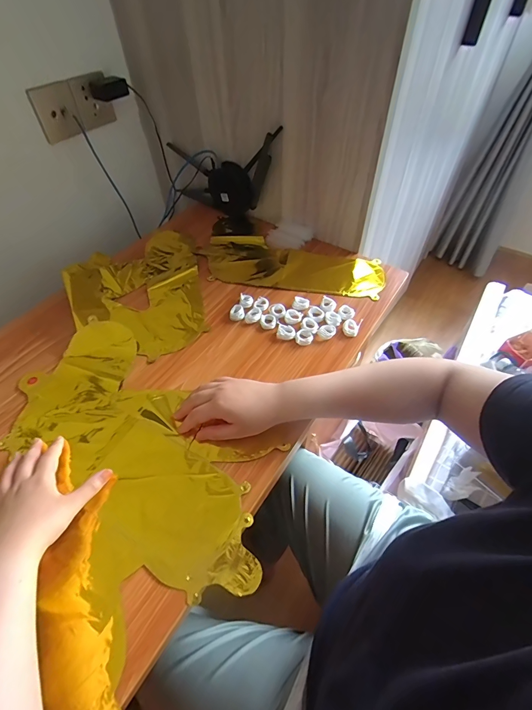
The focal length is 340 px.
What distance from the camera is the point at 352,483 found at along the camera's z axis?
0.656 m

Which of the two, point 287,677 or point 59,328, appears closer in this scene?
point 287,677

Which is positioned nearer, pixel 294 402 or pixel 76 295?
pixel 294 402

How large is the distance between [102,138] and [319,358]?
83.3cm

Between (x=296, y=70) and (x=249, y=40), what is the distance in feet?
0.309

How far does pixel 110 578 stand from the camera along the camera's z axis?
37.7 centimetres

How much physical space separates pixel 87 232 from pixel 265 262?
0.629 metres

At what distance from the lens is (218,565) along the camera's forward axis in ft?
1.251

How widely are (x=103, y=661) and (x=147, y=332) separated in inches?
17.07

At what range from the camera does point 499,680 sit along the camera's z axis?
18.2 centimetres

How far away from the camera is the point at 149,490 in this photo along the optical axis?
425 mm

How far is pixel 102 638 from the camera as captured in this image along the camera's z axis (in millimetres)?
347

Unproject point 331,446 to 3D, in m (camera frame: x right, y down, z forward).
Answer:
(0.171, 0.240, 0.894)

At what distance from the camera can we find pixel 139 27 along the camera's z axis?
2.155 feet

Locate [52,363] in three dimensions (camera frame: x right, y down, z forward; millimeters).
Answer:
(-351, 14, 560)

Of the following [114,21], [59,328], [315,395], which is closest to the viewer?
[315,395]

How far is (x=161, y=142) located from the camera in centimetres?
82.7

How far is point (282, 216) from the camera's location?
77.5 cm

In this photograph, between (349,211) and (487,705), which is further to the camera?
(349,211)

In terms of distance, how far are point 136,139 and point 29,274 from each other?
19.37 inches

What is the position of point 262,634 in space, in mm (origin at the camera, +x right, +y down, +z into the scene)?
(-5, 454, 554)

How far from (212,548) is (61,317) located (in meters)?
0.490

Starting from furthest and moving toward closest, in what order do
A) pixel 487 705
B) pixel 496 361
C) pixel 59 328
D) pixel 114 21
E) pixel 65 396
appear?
1. pixel 496 361
2. pixel 114 21
3. pixel 59 328
4. pixel 65 396
5. pixel 487 705
